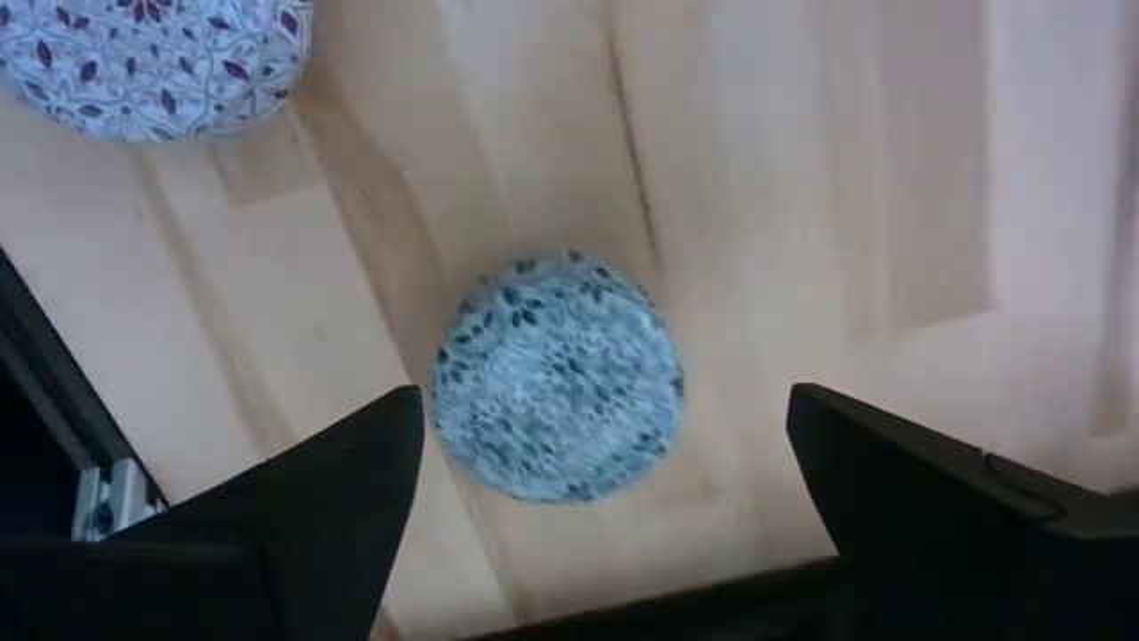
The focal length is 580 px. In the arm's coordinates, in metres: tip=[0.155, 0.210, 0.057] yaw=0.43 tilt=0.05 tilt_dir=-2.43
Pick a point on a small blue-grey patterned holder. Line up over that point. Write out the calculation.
Small blue-grey patterned holder: at (561, 374)
Spot straight below the gripper: (618, 353)
Offset right in the image: about -0.014 m
Offset up in the image: about -0.006 m
Image right, in the arm's axes = (cos(yaw), sin(yaw)) = (cos(0.43), sin(0.43)) = (0.909, 0.417)
Image up, in the arm's axes = (-sin(yaw), cos(yaw)) = (-0.417, 0.909)
Move = offset right * image right + offset up * image up = -0.014 * (0.909, 0.417) + (-0.006) * (-0.417, 0.909) = (-0.010, -0.011) m
New position = tip + move = (0.155, 0.210) + (-0.010, -0.011) = (0.145, 0.199) m
Length of the move = sqrt((-0.010)^2 + (-0.011)^2) = 0.015 m
Lined up already (within 0.02 m)? 0.015 < 0.02, so yes
